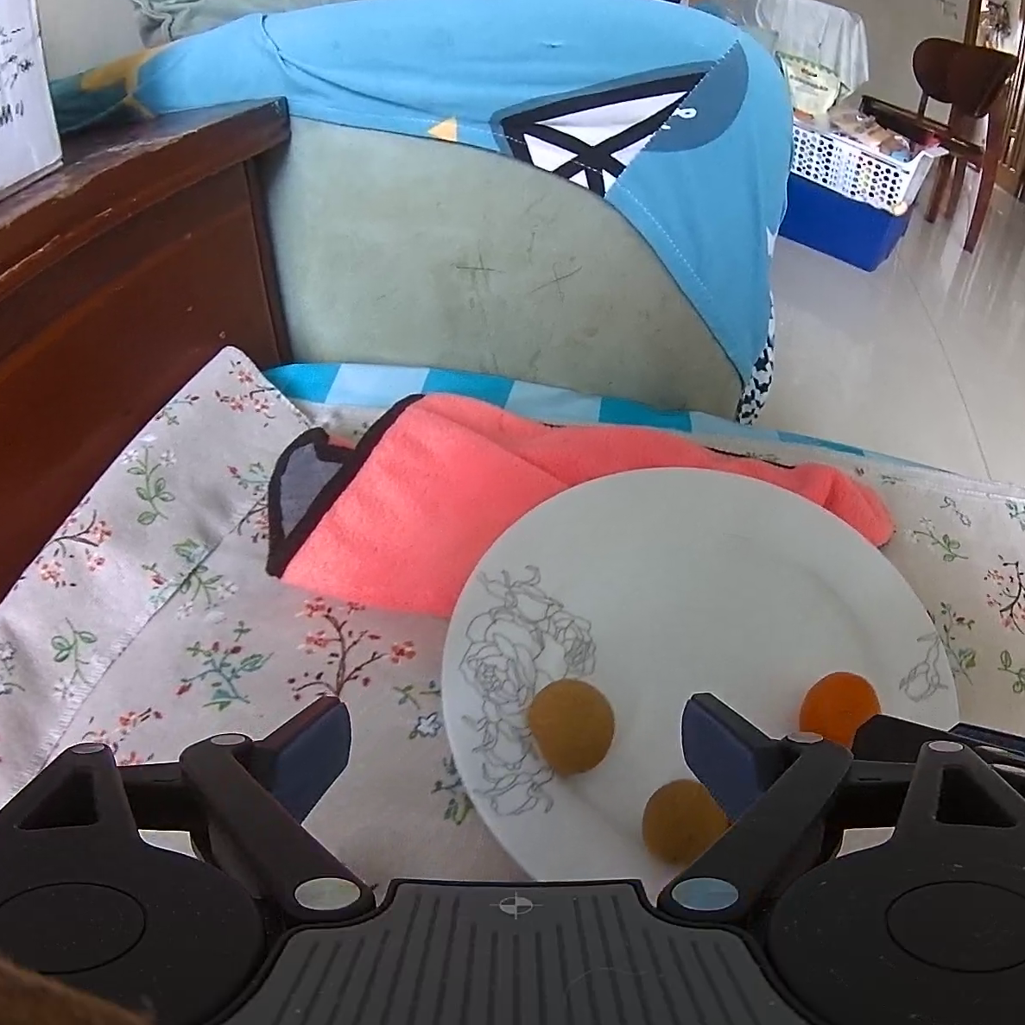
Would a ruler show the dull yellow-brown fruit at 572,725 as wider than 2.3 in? no
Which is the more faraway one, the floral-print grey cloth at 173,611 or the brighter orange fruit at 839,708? floral-print grey cloth
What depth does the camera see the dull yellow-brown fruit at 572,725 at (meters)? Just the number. 0.200
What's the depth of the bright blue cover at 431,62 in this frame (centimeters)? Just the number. 27.0
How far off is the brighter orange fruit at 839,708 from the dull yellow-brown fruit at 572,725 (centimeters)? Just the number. 9.5
